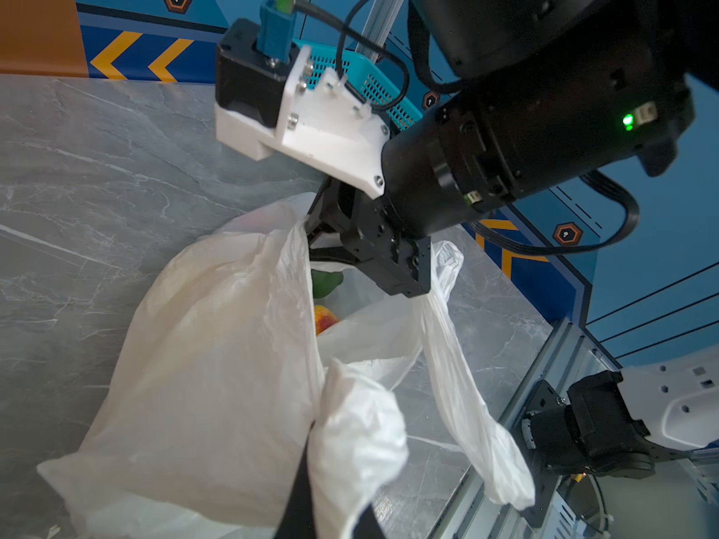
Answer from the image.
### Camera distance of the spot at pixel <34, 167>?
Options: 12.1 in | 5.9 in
12.1 in

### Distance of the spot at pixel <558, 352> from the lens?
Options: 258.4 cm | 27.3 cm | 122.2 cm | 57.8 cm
57.8 cm

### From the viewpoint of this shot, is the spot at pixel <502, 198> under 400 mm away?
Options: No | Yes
Yes

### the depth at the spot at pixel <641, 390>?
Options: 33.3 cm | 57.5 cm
33.3 cm

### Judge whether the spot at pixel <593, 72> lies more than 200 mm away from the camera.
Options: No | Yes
No

